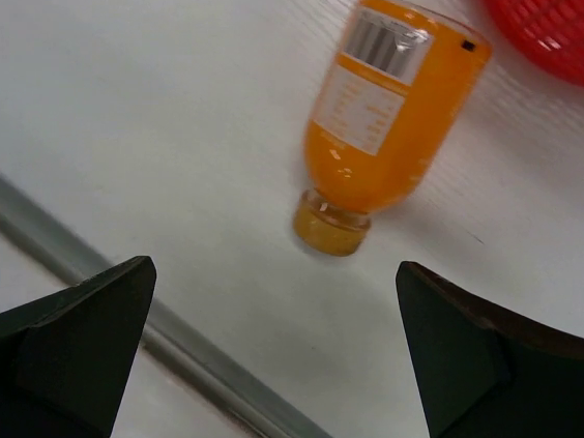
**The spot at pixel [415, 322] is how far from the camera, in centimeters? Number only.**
12.8

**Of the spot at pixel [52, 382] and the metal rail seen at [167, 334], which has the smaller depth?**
spot at pixel [52, 382]

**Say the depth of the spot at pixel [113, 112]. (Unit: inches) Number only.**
9.9

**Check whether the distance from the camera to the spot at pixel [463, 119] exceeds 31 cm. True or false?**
False

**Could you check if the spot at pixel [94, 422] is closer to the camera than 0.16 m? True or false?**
True

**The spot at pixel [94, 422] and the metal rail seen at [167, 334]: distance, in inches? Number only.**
6.4

